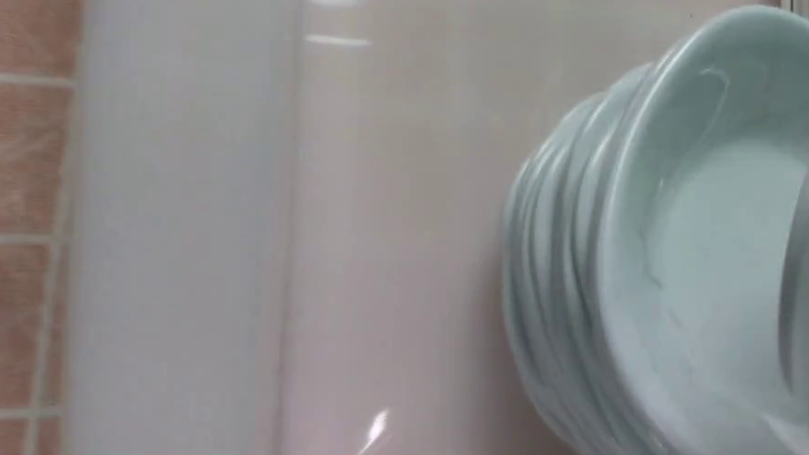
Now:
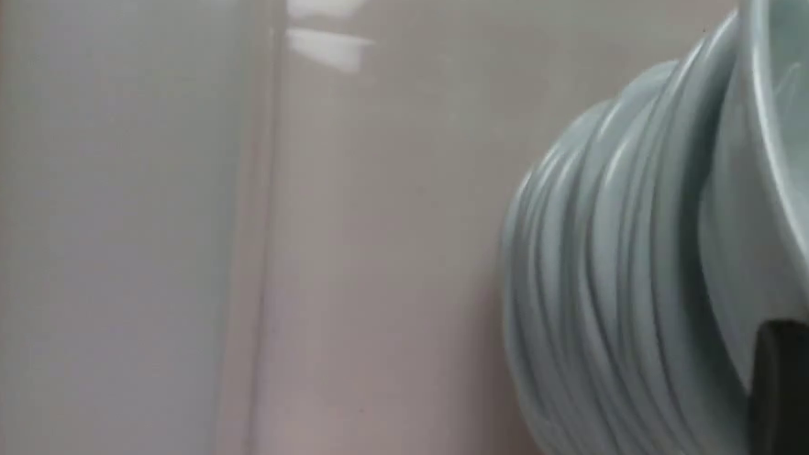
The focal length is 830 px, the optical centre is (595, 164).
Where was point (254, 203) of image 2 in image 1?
[279, 195]
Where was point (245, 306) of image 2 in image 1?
[275, 287]
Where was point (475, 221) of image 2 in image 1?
[479, 204]
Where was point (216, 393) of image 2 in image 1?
[254, 365]
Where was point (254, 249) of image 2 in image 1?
[281, 236]
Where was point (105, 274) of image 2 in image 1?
[151, 263]
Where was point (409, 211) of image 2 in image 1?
[418, 197]
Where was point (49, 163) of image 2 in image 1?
[96, 165]
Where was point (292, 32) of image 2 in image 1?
[307, 38]
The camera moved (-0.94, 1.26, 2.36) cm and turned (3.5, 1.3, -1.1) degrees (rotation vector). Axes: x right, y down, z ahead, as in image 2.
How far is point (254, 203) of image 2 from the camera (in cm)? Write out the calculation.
Same point in image 1: (279, 195)
Lens distortion: small
Corrected for the turn = (279, 195) rotated by (-3.5, -1.3, 1.1) degrees = (255, 240)
Parallax in y = 240 - 203 = 37 px
Pixels from centre = 240 - 164 = 76 px
Depth = (focal length * move down - pixels from centre * move ahead) / parallax = (830 * 1.26 - 76 * 2.36) / 37 = (1045.8 - 179.36) / 37 = 866.44 / 37 = 23.4 cm
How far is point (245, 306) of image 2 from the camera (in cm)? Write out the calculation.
Same point in image 1: (275, 287)
Lens distortion: small
Corrected for the turn = (275, 287) rotated by (-3.5, -1.3, 1.1) degrees = (247, 334)
Parallax in y = 334 - 306 = 28 px
Pixels from centre = 334 - 164 = 170 px
Depth = (focal length * move down - pixels from centre * move ahead) / parallax = (830 * 1.26 - 170 * 2.36) / 28 = (1045.8 - 401.2) / 28 = 644.6 / 28 = 23.0 cm
